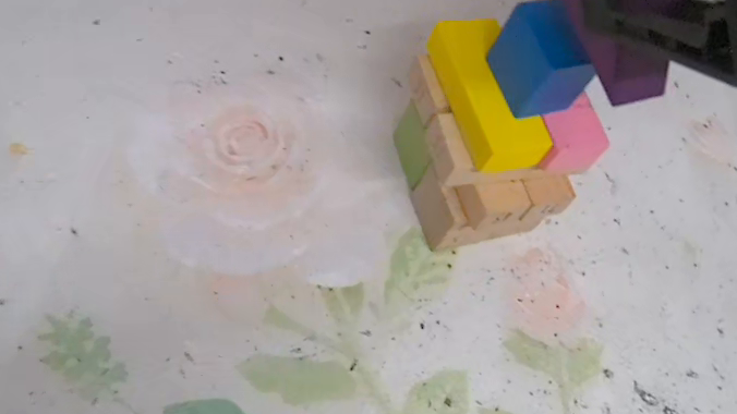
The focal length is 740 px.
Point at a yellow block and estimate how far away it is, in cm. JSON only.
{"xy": [508, 142], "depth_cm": 28.9}
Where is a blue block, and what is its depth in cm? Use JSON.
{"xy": [536, 56], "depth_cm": 27.6}
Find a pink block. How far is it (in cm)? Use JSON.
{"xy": [574, 129], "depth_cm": 30.6}
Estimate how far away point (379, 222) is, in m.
0.338
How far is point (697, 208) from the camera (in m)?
0.427
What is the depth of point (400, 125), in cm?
35.0
